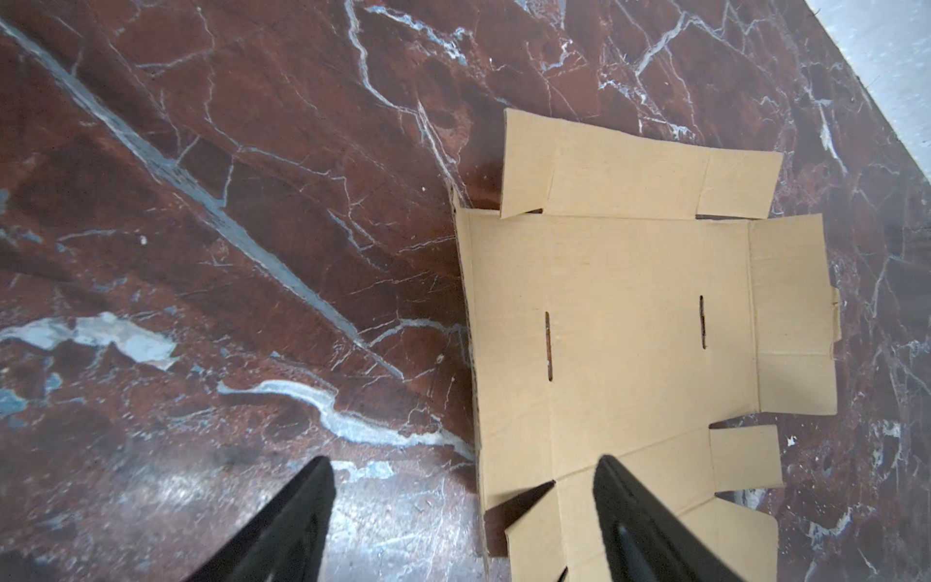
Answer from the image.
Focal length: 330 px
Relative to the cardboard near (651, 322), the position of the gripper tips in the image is lower.
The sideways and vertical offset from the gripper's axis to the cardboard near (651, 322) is 13.7 cm right and 3.7 cm down.
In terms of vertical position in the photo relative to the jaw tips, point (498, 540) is further down.
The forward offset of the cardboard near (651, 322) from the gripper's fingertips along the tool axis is 13.7 cm.
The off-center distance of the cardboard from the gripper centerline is 13.7 cm right.
